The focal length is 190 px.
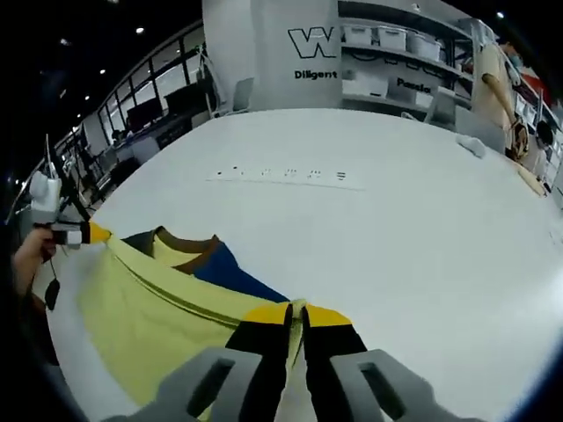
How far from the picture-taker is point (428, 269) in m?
0.156

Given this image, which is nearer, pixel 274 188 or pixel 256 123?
pixel 274 188

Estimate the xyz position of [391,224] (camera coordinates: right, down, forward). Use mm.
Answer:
(125, 6, 208)

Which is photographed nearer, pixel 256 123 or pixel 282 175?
pixel 282 175

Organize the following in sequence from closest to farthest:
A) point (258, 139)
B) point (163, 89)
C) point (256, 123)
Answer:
point (258, 139)
point (256, 123)
point (163, 89)

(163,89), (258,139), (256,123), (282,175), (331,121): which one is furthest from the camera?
(163,89)

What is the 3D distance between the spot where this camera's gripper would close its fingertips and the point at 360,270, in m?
0.072

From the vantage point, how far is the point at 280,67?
1.761 metres

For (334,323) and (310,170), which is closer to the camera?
(334,323)

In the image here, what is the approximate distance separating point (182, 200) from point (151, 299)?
195 mm

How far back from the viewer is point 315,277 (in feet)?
0.565

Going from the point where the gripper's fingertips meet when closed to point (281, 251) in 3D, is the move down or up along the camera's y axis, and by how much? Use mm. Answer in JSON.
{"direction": "up", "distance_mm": 22}

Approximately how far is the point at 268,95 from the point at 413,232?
8.340 ft

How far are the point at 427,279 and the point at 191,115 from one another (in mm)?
2525

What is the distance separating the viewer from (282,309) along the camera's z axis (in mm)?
95

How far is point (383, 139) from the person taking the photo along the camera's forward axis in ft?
1.354

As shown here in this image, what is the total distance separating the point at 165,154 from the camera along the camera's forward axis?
537 millimetres

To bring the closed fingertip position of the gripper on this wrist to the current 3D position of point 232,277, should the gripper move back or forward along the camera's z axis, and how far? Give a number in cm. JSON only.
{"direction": "forward", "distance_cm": 3.6}

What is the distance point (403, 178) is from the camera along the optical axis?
277 millimetres

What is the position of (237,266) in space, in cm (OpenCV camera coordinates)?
(-5.2, 4.6, 17.1)

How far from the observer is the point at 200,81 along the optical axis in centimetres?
165.1

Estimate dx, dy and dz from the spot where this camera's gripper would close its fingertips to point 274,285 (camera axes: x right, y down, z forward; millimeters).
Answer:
(-28, 7, 43)

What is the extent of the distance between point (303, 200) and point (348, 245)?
3.74 inches

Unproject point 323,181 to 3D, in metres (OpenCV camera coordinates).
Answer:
(0.050, -0.061, 0.286)

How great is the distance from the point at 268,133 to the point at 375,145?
29.4cm

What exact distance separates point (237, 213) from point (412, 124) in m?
0.729

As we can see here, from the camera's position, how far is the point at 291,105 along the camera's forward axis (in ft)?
6.920
